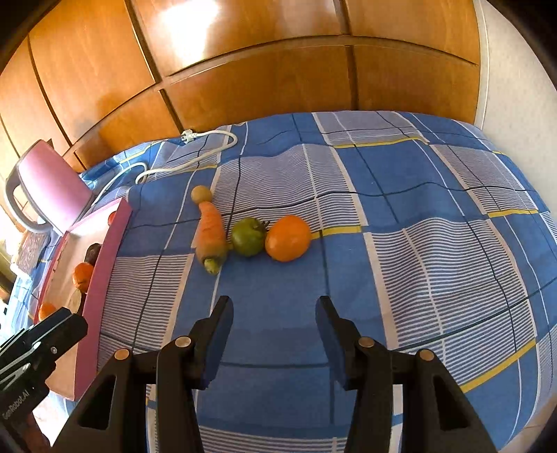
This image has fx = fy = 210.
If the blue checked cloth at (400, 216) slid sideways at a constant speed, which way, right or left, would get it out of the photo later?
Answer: left
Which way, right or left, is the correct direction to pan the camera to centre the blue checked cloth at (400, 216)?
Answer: right
